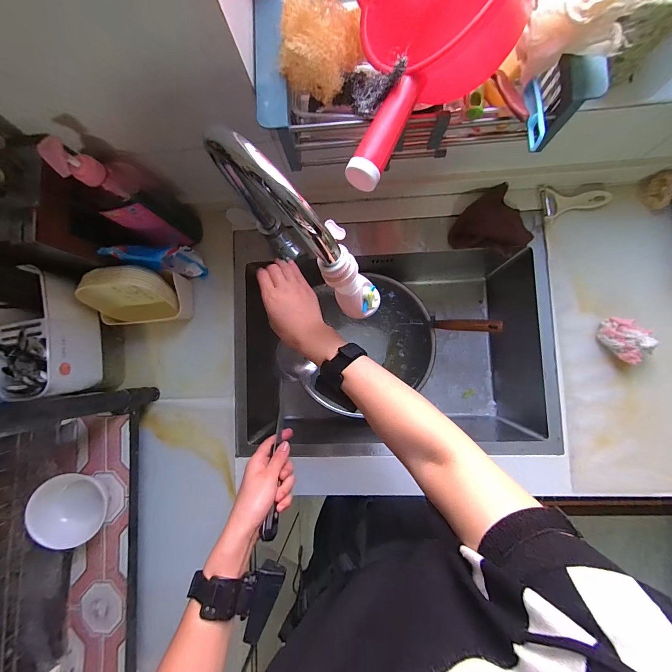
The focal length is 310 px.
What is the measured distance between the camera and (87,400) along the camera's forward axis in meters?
0.46

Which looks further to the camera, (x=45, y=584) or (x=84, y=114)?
(x=45, y=584)

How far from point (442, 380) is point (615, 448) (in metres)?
0.34

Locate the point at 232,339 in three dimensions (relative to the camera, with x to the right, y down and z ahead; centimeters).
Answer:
(-20.7, 0.7, 61.5)

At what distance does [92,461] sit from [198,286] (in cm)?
36.4

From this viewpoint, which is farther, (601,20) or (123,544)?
(123,544)

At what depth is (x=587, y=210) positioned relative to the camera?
57.0 cm

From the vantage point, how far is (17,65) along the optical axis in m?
0.40

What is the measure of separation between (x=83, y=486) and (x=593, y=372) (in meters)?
0.91

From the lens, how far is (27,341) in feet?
1.47

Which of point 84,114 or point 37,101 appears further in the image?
point 84,114

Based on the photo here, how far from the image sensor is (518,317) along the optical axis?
65.6 cm

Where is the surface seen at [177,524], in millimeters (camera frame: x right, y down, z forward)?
(-305, 364, 594)

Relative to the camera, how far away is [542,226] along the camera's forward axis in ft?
1.92

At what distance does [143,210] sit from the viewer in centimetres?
49.8

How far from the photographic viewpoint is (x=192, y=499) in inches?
23.61

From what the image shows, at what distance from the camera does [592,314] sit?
56.3cm

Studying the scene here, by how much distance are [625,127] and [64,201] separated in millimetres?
854

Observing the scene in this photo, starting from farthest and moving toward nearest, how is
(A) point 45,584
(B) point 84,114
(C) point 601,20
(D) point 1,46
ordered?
(A) point 45,584 > (B) point 84,114 > (D) point 1,46 > (C) point 601,20

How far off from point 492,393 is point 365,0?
29.65 inches

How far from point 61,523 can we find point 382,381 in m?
0.57

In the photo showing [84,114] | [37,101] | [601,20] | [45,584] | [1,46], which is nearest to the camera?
[601,20]

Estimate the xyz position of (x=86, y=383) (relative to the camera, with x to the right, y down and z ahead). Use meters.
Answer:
(-0.432, 0.083, 0.533)
